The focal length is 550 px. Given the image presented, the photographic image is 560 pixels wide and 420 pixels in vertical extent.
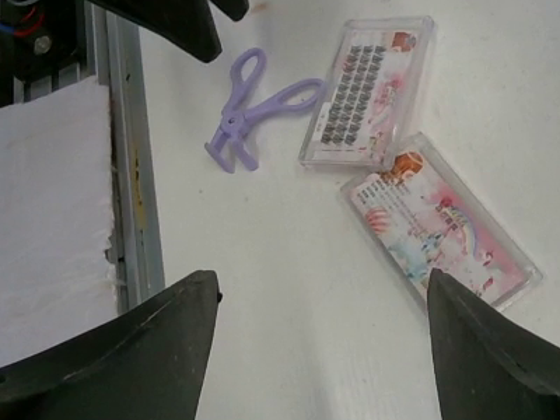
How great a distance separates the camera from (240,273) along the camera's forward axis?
0.36m

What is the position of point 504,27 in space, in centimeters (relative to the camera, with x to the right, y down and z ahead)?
(14.7, -12.0, 34.7)

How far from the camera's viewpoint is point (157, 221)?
40.7 centimetres

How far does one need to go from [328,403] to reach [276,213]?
0.415ft

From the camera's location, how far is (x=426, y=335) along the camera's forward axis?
301 mm

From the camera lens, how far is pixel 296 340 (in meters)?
0.33

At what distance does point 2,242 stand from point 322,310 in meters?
0.28

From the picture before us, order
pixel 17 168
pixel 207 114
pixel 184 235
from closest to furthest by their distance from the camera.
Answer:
pixel 184 235
pixel 207 114
pixel 17 168

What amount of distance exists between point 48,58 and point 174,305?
1.521 ft

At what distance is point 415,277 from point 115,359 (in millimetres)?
235

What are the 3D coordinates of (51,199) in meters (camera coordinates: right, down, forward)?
(-0.178, -0.008, 0.454)

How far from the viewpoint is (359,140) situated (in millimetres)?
349

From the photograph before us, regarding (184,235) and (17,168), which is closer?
(184,235)

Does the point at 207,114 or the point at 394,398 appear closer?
the point at 394,398

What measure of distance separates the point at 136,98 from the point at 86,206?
96 mm

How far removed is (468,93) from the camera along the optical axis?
13.44 inches

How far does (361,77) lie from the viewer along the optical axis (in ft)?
1.22

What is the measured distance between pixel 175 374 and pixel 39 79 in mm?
467

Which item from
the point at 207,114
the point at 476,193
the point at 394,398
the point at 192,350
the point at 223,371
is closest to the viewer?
the point at 192,350

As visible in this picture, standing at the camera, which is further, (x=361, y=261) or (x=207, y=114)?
(x=207, y=114)

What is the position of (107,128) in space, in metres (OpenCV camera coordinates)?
(-0.136, -0.065, 0.457)

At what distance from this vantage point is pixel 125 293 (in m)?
0.40

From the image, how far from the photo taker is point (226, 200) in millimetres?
388
